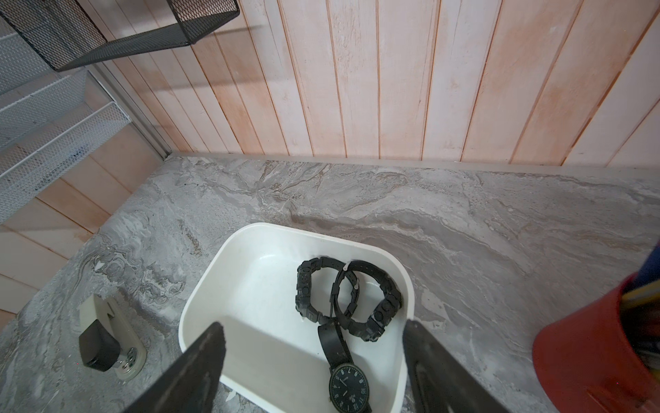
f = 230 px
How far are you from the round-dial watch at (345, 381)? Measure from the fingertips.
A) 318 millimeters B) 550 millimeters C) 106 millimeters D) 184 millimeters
D
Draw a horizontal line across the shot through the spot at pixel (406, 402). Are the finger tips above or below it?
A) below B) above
B
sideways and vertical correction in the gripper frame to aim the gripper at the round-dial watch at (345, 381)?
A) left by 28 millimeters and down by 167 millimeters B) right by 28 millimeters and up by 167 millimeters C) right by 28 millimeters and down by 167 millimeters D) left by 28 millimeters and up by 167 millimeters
C
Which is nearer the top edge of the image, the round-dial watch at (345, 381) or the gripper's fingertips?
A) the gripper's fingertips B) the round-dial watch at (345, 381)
A
